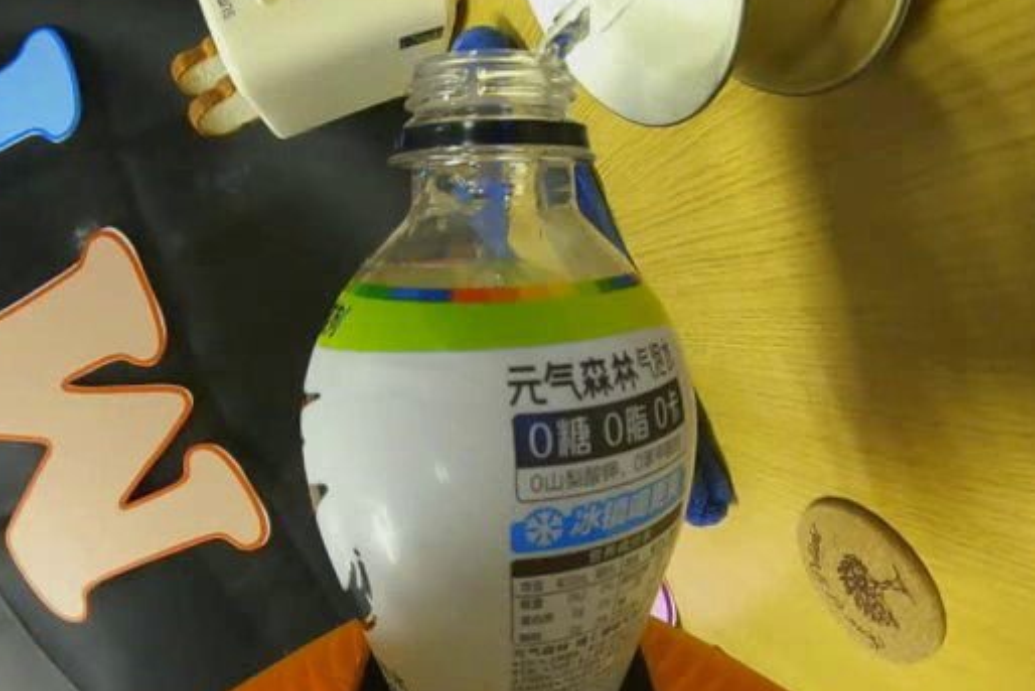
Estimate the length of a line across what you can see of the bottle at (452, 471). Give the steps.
True size: about 5.0 cm
Opposite edges: (318, 505), (689, 413)
Apparent size = sqrt((689 - 318)^2 + (505 - 413)^2) = 382 px
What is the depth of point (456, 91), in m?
0.082
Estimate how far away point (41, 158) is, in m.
0.489
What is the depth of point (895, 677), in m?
0.220
